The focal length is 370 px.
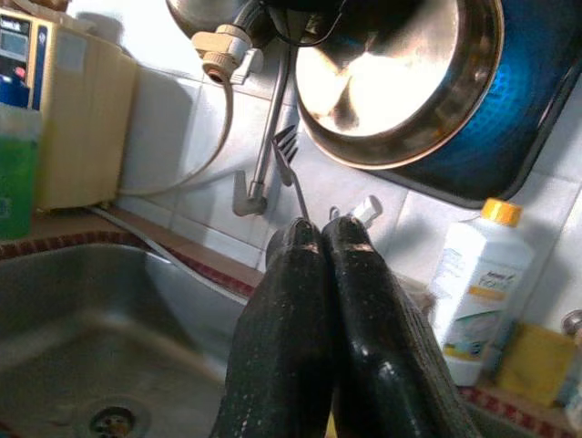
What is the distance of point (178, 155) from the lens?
2.138ft

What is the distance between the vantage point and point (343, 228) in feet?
0.276

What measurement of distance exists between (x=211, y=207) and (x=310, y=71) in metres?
0.284

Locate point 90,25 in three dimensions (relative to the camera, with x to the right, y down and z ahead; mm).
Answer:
(-373, -361, 681)

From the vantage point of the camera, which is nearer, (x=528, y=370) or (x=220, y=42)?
(x=220, y=42)

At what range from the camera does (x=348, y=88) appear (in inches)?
18.08

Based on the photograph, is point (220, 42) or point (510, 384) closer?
point (220, 42)

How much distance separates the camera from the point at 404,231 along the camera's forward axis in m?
0.524

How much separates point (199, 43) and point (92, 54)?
0.261 m

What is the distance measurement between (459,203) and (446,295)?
12.6cm

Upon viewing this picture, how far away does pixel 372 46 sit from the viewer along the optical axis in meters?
0.432

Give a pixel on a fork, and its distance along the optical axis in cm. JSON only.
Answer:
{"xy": [289, 158], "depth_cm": 57.6}

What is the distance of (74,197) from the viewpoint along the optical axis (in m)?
0.594

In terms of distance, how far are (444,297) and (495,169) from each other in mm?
162

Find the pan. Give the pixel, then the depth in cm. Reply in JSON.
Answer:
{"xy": [409, 82], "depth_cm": 41.4}

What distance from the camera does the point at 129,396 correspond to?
1.649 ft

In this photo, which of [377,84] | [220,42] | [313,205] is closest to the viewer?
[220,42]

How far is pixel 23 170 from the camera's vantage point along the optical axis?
46.5 cm

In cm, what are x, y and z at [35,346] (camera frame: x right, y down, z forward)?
(-35.6, 17.7, 51.3)
